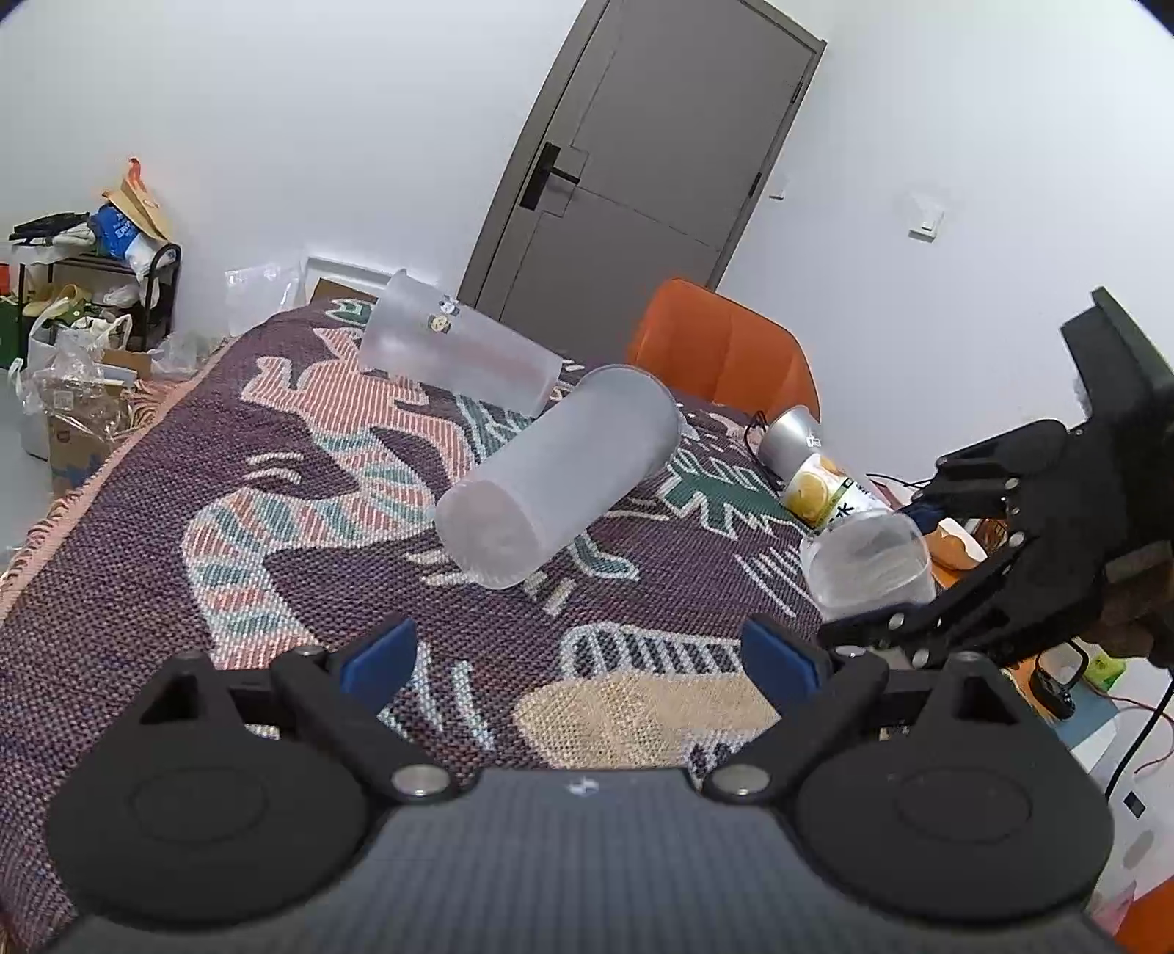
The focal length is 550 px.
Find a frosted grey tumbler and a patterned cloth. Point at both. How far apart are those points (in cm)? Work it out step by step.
Frosted grey tumbler: pixel (613, 432), depth ≈ 32.4 cm
Patterned cloth: pixel (266, 521), depth ≈ 22.1 cm
Gap in the image plane ≈ 17.0 cm
Depth gap = 32.4 − 22.1 = 10.3 cm
Straight-line distance = √(gap in the image plane² + depth gap²) = √(17.0² + 10.3²) = 19.9 cm
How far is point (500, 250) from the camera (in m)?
1.657
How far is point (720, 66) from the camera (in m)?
1.442
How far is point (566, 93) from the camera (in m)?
1.410
